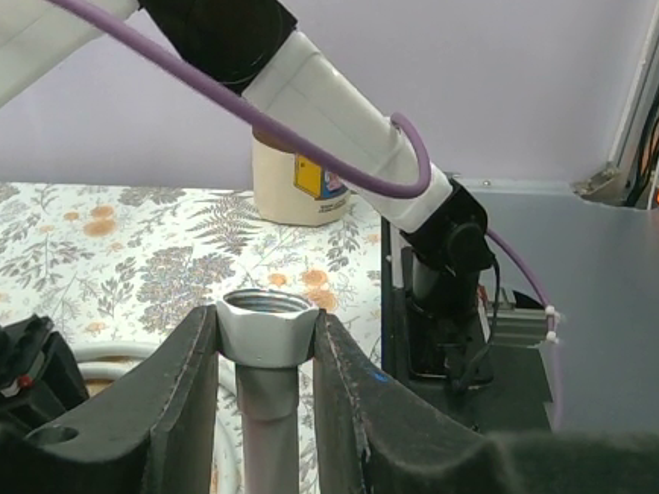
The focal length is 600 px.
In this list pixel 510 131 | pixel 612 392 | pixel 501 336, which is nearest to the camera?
pixel 612 392

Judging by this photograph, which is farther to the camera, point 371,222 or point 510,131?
point 510,131

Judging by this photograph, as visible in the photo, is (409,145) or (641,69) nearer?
(409,145)

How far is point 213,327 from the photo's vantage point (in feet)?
0.457

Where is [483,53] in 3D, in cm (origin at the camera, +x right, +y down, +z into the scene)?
(18.6, -23.5, 74.6)

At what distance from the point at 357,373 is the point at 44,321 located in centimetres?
39.6

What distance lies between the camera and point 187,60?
0.334 m

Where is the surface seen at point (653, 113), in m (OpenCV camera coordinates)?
(0.381, -0.157, 0.738)

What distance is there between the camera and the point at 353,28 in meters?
0.732

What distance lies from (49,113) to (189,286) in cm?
38.1

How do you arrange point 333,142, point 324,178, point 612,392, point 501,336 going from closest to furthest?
point 333,142 → point 612,392 → point 501,336 → point 324,178

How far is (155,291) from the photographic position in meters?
0.612

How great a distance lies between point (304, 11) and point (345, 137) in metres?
0.371

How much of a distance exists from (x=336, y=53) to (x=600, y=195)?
0.382 meters

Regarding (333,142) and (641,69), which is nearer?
(333,142)

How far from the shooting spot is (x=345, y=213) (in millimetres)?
750

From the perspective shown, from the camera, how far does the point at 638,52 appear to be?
735 millimetres

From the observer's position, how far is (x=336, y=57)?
29.64 inches

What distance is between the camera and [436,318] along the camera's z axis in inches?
22.32

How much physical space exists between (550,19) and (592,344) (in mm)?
388

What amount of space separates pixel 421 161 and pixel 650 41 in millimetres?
425

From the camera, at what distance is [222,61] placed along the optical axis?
341mm

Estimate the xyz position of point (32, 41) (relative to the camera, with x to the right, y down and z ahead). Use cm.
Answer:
(-16.3, -11.2, 31.1)
